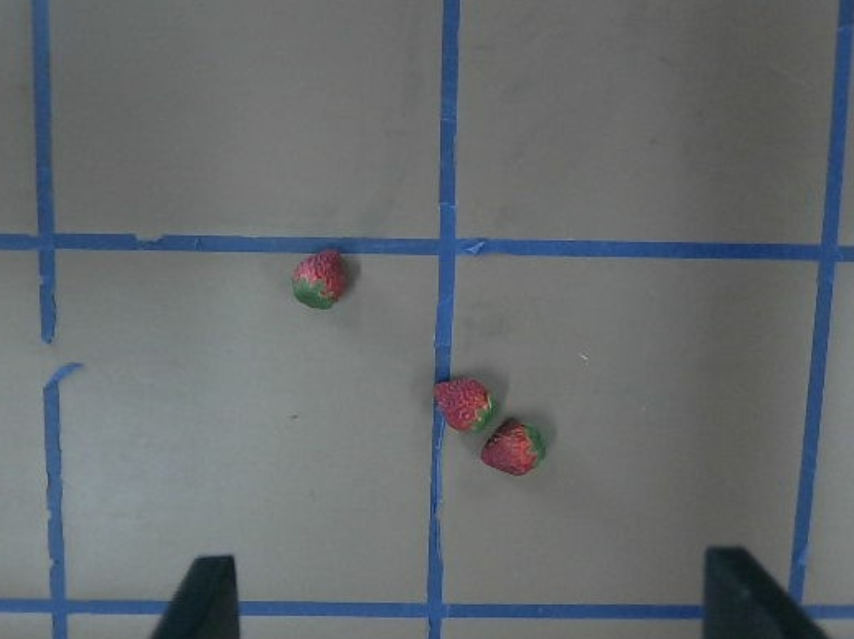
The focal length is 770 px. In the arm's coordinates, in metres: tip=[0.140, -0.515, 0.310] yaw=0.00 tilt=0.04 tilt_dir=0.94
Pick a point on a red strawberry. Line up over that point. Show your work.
Red strawberry: pixel (465, 402)
Where the gripper would land: (420, 350)
Error right in the image ≈ 0.025 m
Error up in the image ≈ -0.028 m
Image right, in the arm's axes = (cos(yaw), sin(yaw)) = (cos(0.00), sin(0.00)) = (1.000, 0.000)
Image up, in the arm's axes = (-sin(yaw), cos(yaw)) = (0.000, 1.000)
Move = error right × image right + error up × image up = 0.025 × (1.000, 0.000) + (-0.028) × (0.000, 1.000) = (0.025, -0.028) m
Goal = tip + move = (0.140, -0.515) + (0.025, -0.028) = (0.165, -0.543) m
Distance to move = √(0.025² + (-0.028)²) = 0.038 m
Lined up before moving (within 0.02 m)? 0.038 ≥ 0.02, so no
